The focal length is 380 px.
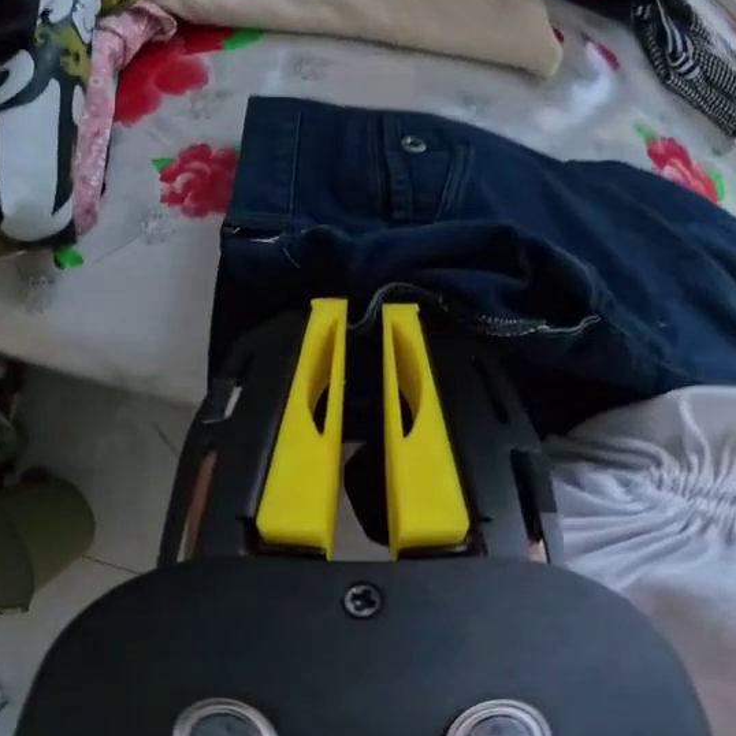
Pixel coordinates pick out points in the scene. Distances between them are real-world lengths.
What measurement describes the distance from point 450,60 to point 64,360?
1.562 feet

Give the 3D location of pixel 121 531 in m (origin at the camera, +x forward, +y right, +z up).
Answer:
(0.882, -0.657, -0.465)

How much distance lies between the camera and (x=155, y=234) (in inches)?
9.89

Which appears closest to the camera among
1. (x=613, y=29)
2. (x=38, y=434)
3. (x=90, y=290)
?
(x=90, y=290)

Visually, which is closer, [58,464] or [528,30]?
[528,30]

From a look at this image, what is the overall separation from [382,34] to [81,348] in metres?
0.41

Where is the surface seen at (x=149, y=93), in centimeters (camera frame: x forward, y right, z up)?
(25.9, -20.5, 24.2)

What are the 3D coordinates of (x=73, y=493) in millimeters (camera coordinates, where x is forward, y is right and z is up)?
(827, -769, -362)

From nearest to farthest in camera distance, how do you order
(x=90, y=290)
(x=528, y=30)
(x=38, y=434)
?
1. (x=90, y=290)
2. (x=528, y=30)
3. (x=38, y=434)

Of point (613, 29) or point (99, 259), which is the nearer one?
point (99, 259)

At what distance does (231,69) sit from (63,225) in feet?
0.73

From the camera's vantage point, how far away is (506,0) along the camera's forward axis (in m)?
0.32

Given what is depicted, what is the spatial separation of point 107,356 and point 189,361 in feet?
0.22

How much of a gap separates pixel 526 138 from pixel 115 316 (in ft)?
1.37

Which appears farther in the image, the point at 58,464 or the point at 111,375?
the point at 58,464

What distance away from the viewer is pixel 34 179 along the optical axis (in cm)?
15.4

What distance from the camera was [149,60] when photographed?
0.849 ft

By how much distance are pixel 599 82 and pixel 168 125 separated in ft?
1.83

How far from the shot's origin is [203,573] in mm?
55

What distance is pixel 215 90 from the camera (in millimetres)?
273

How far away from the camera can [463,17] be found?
1.011ft

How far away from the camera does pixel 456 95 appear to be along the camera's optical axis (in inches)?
12.75

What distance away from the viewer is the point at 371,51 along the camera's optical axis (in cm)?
30.9
